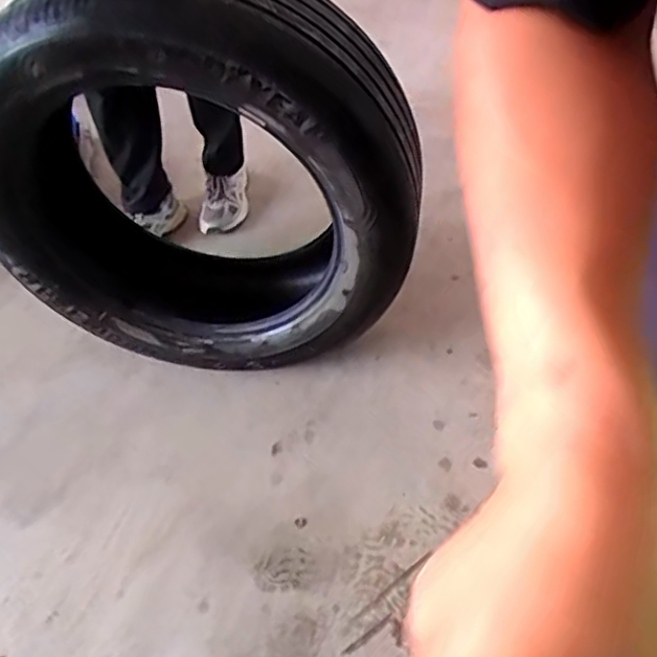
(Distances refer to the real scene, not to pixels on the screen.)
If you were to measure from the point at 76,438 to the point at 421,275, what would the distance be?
0.77 m

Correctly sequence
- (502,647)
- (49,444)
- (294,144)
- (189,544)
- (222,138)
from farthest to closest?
(222,138), (49,444), (189,544), (294,144), (502,647)

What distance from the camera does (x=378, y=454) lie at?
3.759 feet

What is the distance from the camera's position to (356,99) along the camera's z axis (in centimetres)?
88.9

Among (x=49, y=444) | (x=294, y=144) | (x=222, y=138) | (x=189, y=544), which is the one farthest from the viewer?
(x=222, y=138)

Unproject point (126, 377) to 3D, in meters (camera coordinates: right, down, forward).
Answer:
(-0.387, 0.092, 1.300)

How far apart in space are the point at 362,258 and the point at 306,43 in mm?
327

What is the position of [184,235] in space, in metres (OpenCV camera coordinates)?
(-0.334, -0.216, 1.566)

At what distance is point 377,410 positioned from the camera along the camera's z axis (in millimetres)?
1207

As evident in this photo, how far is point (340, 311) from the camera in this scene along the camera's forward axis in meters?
1.12

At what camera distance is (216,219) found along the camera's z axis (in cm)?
155.7

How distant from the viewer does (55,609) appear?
1.05 metres

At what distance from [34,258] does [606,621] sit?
44.66 inches

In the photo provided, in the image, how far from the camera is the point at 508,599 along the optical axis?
205mm

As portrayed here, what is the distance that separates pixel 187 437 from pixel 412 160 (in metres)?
0.63

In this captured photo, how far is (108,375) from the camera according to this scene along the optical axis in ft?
4.29

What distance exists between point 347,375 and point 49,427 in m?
0.56

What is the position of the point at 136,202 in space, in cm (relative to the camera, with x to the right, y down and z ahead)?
(-42.3, -27.9, 148.4)

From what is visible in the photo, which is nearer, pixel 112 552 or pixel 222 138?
pixel 112 552

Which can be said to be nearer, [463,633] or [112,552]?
[463,633]

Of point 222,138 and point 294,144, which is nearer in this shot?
point 294,144

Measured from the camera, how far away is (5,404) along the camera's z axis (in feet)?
4.28

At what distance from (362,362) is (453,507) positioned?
333 mm
